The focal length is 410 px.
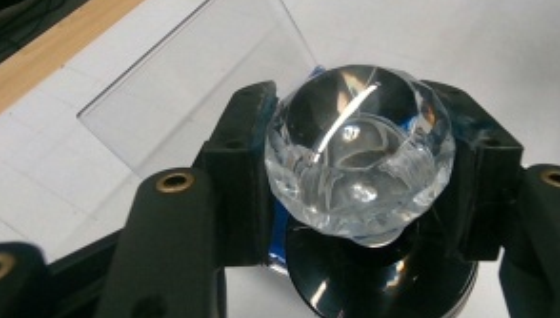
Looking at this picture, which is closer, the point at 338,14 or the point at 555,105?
the point at 555,105

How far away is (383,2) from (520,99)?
14.9 centimetres

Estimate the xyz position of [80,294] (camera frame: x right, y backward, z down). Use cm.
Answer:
(-3.3, -7.3, 2.2)

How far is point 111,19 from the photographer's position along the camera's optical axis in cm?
44.0

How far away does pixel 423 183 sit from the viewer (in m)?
0.082

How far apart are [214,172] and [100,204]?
8.79 inches

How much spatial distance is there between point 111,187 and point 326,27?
0.204m

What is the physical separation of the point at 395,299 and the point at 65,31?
460 millimetres

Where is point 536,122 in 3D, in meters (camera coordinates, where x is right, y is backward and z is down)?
(0.163, -0.246, -0.023)

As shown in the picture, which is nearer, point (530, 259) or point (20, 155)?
point (530, 259)

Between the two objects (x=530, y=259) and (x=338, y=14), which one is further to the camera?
(x=338, y=14)

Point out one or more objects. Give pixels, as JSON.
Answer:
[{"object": "stamp", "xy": [359, 151]}]

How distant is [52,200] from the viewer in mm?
290

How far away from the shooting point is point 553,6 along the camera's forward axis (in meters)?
0.303

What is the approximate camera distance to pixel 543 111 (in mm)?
250

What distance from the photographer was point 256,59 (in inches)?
10.24

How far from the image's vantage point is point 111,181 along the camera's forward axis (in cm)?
29.0

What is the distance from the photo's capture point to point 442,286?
0.093 metres
